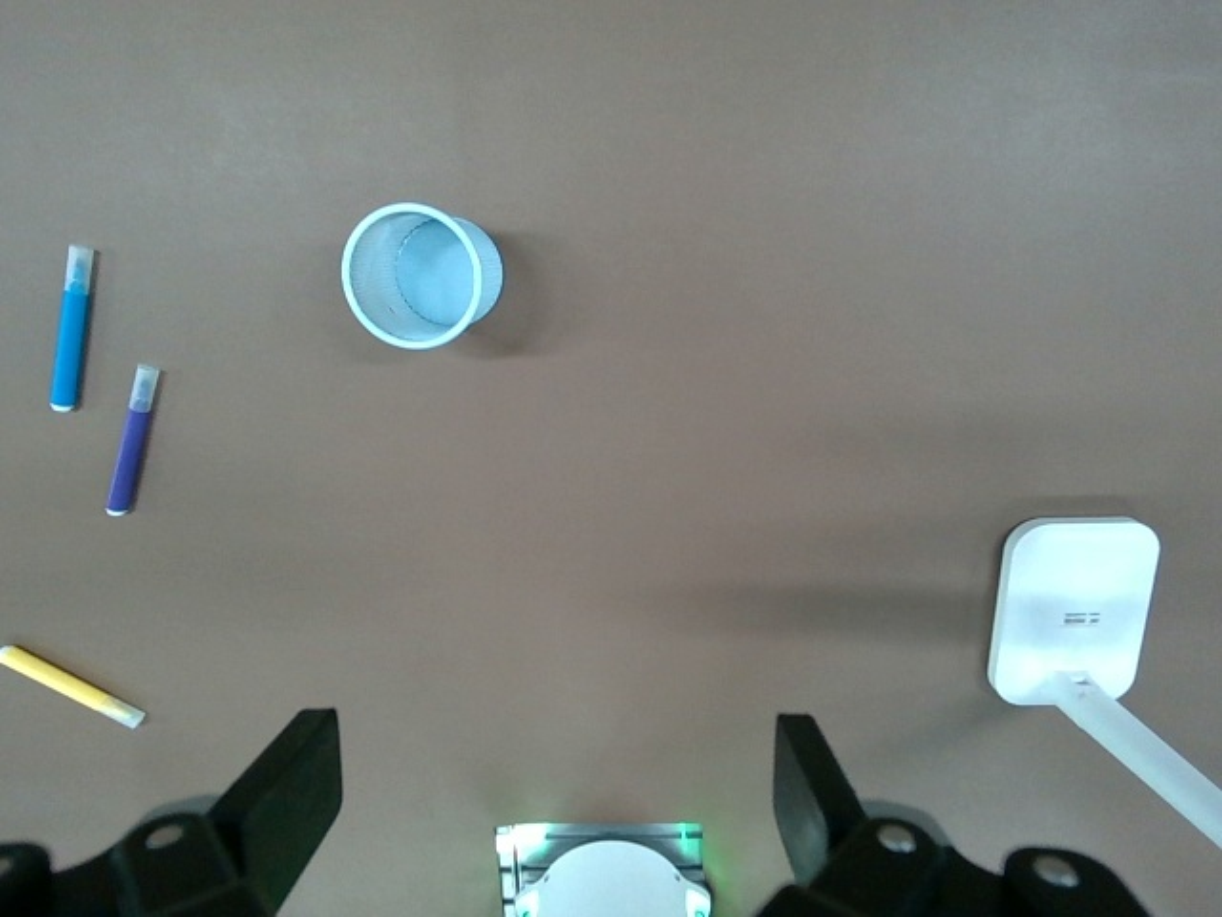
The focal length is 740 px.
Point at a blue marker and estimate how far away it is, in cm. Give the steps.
Position in the image: (73, 314)
Edges: (62, 411), (82, 246)
Apparent size = √((82 - 62)² + (411 - 246)²) = 166 px
Actual size ≈ 13.2 cm
Distance from the camera = focal length × actual size / apparent size = 740 × 13.2 / 166 = 58.8 cm
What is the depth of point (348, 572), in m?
0.636
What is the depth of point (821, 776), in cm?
12.2
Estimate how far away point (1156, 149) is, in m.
0.530
